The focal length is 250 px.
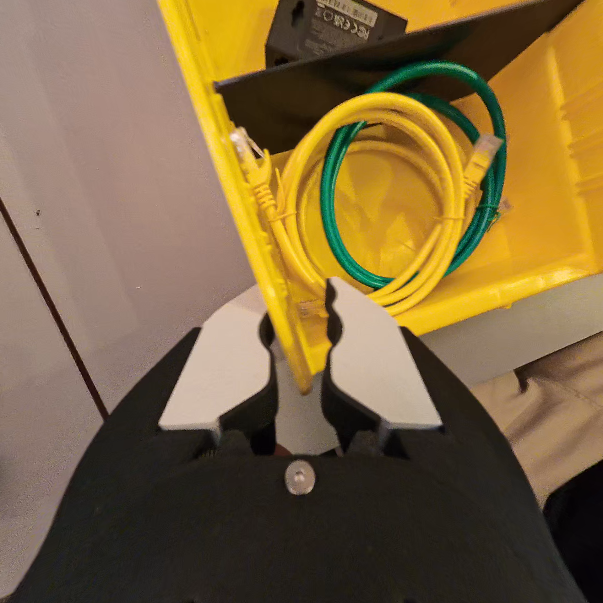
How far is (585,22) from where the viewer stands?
132 mm

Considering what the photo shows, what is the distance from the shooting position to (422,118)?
137mm

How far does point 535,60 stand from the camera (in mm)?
155

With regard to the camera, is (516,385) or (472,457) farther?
(516,385)

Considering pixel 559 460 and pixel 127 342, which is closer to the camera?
pixel 127 342

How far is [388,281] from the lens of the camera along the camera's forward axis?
0.17 m

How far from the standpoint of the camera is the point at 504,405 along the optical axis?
24.9cm

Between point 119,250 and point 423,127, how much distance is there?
0.713 ft

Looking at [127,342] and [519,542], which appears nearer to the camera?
[519,542]

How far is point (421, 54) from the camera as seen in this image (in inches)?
5.22

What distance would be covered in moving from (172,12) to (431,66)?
0.418ft

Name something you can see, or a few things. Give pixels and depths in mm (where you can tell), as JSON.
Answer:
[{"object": "coiled green cord", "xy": [489, 94]}, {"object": "coiled yellow ethernet cord", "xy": [375, 107]}, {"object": "black switch", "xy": [326, 29], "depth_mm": 158}, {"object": "yellow bin", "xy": [489, 293], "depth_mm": 156}, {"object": "black divider", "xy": [293, 94], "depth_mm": 131}]

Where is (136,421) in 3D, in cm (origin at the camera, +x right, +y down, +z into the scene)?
(-4.1, 3.0, 6.3)

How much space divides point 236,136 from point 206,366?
9.9 cm

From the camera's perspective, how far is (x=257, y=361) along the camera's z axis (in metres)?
0.08

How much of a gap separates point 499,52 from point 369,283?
0.16 meters

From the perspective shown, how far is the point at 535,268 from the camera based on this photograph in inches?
6.70

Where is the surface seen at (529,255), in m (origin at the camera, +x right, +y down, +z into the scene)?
(0.175, -0.035, 0.195)
